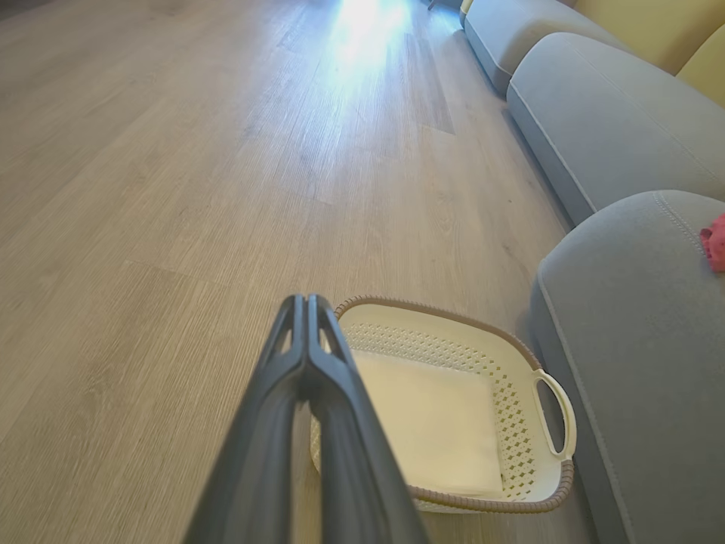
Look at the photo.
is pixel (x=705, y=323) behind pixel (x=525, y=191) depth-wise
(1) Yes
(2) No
2
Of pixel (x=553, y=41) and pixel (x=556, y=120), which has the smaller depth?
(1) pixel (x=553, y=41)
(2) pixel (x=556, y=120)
2
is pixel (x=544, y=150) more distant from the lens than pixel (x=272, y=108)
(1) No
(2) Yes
2
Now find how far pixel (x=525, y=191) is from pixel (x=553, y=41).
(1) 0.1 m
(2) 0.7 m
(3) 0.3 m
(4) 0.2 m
2
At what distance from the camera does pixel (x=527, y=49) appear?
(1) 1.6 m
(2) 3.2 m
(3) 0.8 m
1
